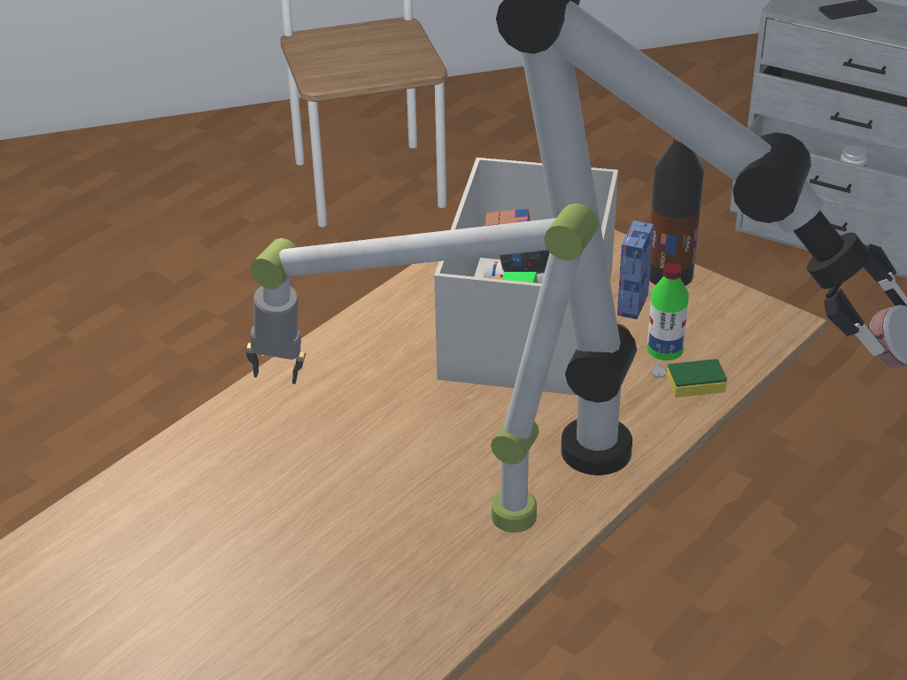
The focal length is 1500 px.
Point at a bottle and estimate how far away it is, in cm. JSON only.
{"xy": [668, 315], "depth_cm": 255.8}
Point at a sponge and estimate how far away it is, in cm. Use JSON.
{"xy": [696, 378], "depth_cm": 253.0}
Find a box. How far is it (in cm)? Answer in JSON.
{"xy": [635, 269], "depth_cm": 264.8}
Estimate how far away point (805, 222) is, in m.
2.01
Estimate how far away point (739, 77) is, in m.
5.31
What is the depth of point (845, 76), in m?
4.07
